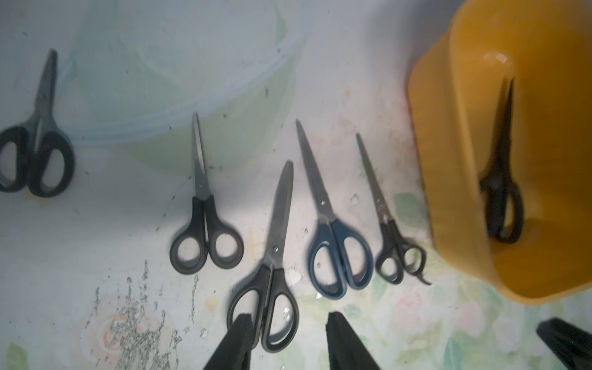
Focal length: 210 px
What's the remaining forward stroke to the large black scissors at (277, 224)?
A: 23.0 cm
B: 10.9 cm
B: 10.9 cm
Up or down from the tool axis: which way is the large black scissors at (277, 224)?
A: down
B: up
A: down
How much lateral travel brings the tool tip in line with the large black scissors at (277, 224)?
1.2 cm to the left.
